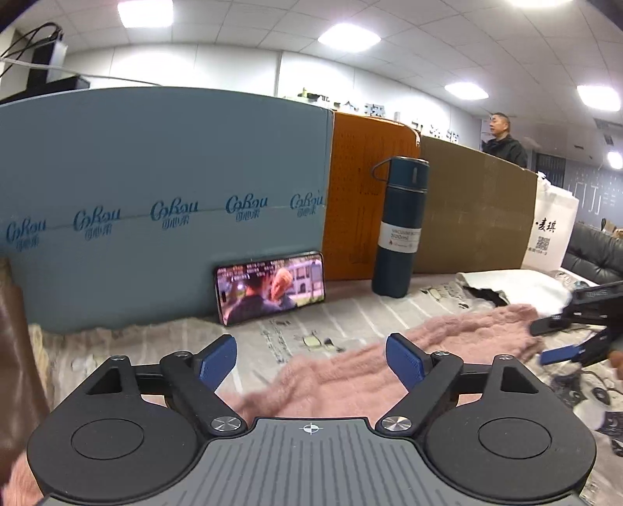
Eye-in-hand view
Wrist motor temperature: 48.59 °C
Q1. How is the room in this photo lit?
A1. It is brightly lit by several white ceiling lights.

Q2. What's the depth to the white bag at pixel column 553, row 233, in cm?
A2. 65.7 cm

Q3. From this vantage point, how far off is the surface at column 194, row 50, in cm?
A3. 277.4 cm

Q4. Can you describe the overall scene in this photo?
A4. A black and grey gripper with blue pads reaches over a surface covered with patterned fabric and a fluffy pink cloth. A phone showing a video and a dark blue flask stand in front of blue, orange and brown panels. Behind them is an indoor room with ceiling lights, where a person in dark clothing can be seen.

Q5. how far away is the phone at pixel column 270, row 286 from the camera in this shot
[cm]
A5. 35.6 cm

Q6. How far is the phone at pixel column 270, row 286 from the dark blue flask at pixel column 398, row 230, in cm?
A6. 20.6 cm

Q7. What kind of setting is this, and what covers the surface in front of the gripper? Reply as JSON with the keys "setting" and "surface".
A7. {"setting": "indoor room", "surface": "patterned fabric with a fluffy pink cloth on it"}

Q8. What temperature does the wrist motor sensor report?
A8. The wrist motor sensor reports 48.59 °C.

